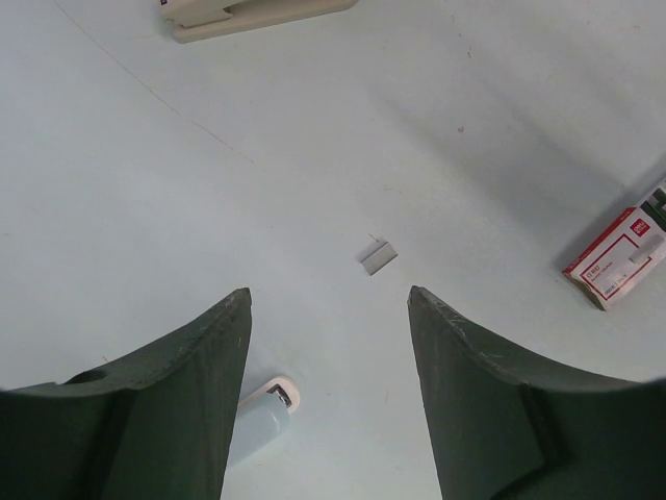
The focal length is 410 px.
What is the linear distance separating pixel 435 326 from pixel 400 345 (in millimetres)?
207

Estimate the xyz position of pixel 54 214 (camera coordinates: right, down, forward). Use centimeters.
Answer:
(-23.8, -3.3, 34.0)

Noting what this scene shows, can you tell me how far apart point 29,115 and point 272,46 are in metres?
0.216

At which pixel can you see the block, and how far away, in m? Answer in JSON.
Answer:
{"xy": [380, 258], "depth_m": 0.312}

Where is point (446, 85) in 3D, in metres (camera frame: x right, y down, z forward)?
(0.084, -0.127, 0.308)

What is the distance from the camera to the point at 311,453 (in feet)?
1.046

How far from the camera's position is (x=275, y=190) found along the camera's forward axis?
1.052ft

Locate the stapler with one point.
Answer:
[249, 13]

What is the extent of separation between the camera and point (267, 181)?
0.321 meters

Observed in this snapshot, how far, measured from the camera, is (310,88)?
318 mm

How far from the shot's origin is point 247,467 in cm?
32.4

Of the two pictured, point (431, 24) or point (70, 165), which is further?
point (70, 165)

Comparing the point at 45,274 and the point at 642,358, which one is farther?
the point at 45,274

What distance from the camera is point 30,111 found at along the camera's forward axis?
342 mm

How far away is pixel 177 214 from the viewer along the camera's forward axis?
329 mm

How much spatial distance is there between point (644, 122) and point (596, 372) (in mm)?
186

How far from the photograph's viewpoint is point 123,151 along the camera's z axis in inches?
13.14

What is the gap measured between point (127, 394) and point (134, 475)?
15 millimetres
